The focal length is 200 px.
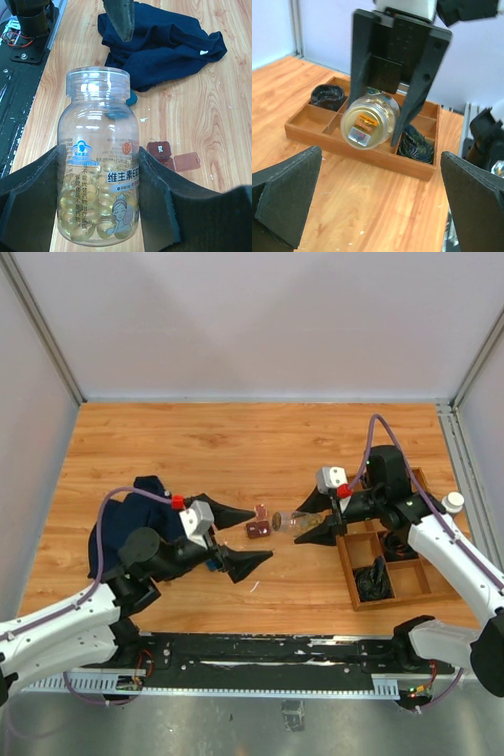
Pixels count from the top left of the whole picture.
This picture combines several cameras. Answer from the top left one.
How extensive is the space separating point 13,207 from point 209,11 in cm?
69.7

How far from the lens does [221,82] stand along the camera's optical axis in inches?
18.86

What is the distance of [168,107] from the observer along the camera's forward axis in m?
0.430

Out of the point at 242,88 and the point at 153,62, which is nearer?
the point at 153,62

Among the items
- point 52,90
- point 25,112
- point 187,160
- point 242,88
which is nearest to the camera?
point 187,160

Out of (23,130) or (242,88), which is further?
(242,88)

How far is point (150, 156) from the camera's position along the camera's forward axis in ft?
0.398

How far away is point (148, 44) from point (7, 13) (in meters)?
0.378

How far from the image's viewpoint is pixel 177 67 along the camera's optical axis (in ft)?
1.451

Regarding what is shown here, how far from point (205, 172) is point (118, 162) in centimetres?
31.5

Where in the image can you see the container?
(160,149)

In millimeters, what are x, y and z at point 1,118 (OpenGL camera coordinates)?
(-239, 14, -370)

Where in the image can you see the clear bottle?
(98,174)

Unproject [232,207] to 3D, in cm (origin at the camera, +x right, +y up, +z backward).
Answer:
(2.0, -1.5, -3.9)

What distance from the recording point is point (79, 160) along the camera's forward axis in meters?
0.102

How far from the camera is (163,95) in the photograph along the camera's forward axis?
443 millimetres

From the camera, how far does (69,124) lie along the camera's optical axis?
0.108 meters

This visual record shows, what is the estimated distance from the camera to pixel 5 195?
6.2 cm

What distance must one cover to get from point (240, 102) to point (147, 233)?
0.440 metres
